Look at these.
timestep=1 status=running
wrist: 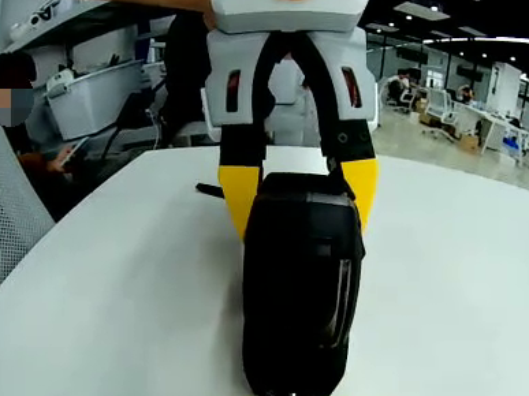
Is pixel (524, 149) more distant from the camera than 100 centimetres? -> Yes
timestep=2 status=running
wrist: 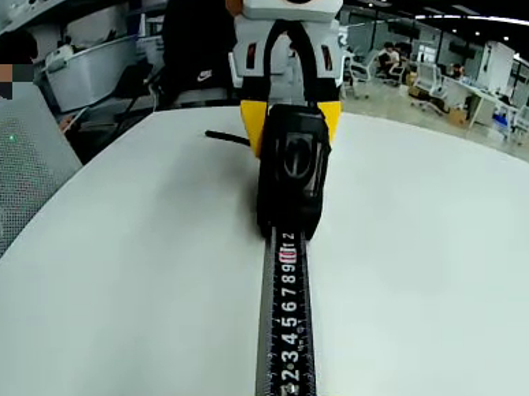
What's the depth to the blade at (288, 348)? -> Approx. 12.0 centimetres
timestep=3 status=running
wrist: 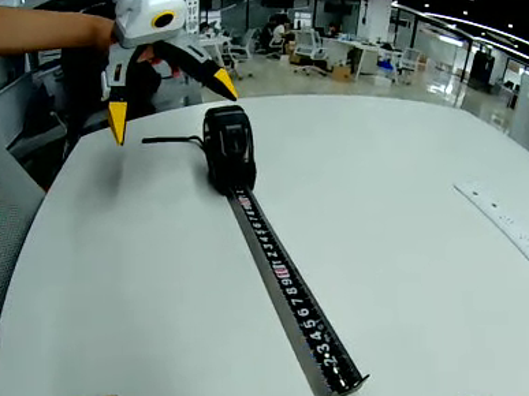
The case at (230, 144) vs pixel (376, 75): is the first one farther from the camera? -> No
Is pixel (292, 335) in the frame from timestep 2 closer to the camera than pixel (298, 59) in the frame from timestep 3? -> Yes
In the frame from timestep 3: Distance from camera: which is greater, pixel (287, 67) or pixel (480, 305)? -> Pixel (287, 67)
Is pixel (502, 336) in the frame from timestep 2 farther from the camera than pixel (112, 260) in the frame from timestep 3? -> No
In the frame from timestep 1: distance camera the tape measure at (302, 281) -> Approx. 9.5 centimetres
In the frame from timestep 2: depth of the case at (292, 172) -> Approx. 19.6 centimetres
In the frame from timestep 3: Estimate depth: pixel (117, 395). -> Approx. 13.3 centimetres
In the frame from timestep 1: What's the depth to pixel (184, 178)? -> Approx. 37.4 centimetres
